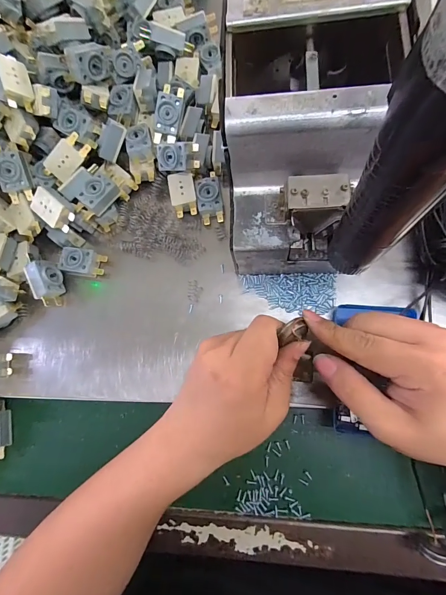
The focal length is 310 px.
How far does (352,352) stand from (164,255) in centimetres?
21.3

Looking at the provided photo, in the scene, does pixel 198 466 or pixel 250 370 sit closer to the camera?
pixel 250 370

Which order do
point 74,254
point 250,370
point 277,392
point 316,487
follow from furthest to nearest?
1. point 74,254
2. point 316,487
3. point 277,392
4. point 250,370

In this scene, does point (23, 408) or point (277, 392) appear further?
point (23, 408)

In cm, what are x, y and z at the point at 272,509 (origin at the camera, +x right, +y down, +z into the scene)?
(4.7, 20.1, 29.9)

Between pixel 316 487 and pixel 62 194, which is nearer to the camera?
pixel 316 487

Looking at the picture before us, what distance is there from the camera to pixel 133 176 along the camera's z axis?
344mm

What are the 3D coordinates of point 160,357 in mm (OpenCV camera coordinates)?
(-63, 61, 318)

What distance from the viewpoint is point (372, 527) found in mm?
287

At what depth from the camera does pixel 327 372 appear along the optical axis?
209 millimetres

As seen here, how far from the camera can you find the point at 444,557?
9.98 inches

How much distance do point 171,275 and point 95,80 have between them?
0.213 meters

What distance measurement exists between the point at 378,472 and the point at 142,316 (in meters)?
0.273

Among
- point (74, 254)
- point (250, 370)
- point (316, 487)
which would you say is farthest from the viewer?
point (74, 254)

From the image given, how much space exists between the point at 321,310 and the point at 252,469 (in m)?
0.169

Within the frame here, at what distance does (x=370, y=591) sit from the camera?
28.9 centimetres

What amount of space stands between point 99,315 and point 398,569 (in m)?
0.367

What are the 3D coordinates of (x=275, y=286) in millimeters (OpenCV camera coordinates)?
(53, -11, 316)

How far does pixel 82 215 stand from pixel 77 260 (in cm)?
4.9

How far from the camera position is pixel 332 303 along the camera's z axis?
305 millimetres

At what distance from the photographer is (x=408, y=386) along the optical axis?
185 mm

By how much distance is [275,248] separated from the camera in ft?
0.806

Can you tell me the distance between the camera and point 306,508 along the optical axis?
296mm
